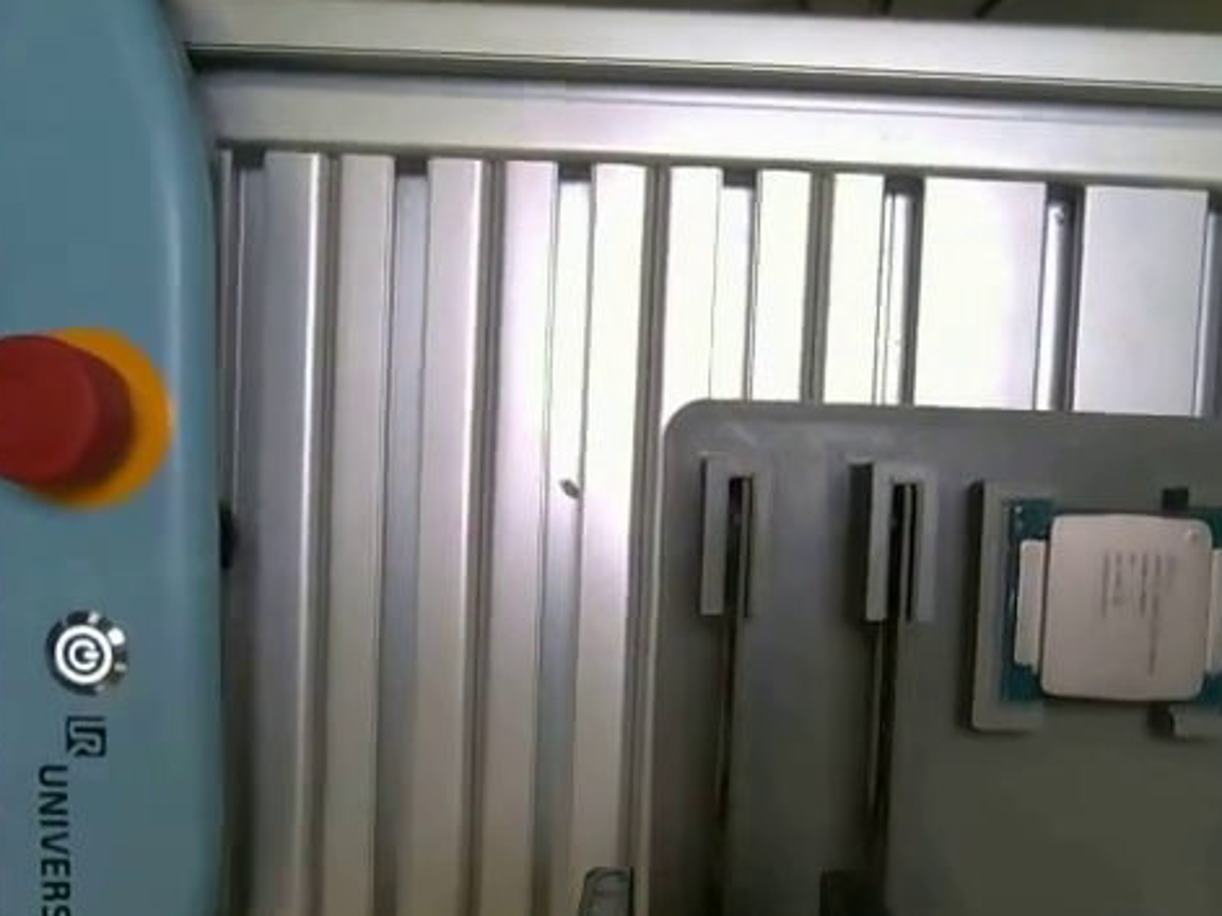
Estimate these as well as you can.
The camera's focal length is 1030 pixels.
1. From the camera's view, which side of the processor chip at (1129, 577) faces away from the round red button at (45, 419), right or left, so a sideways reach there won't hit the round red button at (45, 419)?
right
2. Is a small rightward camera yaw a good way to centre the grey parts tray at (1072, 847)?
yes
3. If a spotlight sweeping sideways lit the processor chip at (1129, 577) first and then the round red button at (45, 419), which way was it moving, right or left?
left
